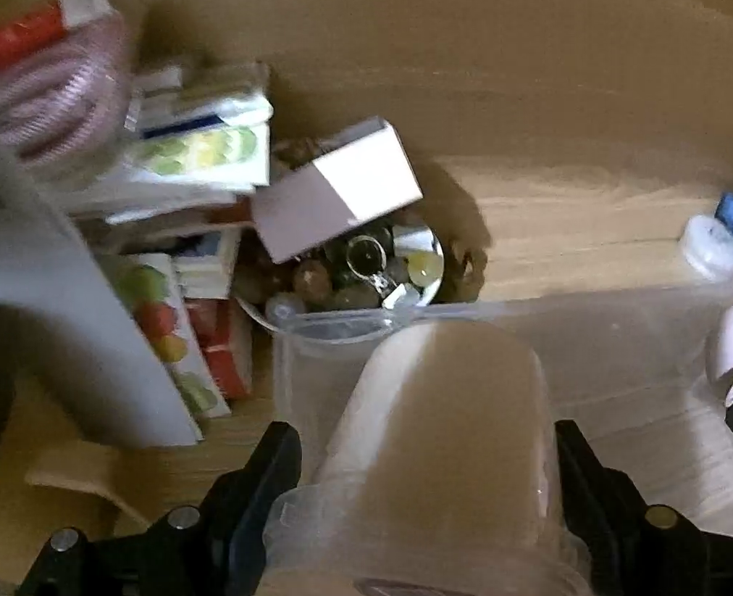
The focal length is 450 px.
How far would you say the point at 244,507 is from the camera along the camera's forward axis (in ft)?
0.26

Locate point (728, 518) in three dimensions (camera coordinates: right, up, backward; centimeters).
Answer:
(19.7, -12.4, -16.3)

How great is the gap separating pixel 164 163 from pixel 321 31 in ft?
0.37

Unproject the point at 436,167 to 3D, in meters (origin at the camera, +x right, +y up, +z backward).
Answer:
(0.041, 0.079, -0.260)

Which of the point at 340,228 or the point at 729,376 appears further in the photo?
the point at 340,228

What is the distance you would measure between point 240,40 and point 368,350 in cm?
16.3

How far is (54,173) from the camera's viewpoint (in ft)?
0.39

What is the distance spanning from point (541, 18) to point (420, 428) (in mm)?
226

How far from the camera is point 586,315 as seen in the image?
0.18m

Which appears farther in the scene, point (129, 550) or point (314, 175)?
point (314, 175)

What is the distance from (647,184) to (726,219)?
4.00 inches

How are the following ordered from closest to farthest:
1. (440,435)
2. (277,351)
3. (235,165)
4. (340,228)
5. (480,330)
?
(440,435)
(480,330)
(235,165)
(277,351)
(340,228)

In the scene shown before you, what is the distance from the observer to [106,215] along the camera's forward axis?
0.403 feet

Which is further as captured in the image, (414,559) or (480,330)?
(480,330)

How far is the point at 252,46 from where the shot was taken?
0.629 feet

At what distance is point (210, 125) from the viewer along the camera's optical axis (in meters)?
0.15

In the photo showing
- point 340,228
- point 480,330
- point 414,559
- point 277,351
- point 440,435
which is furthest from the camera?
point 340,228

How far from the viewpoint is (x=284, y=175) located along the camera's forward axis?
0.589ft

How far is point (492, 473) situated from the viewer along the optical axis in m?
0.07

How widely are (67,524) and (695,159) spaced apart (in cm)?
44.5

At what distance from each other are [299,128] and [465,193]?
0.11 m

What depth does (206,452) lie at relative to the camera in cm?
20.6

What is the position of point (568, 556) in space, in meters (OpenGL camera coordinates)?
(0.034, -0.046, -0.063)
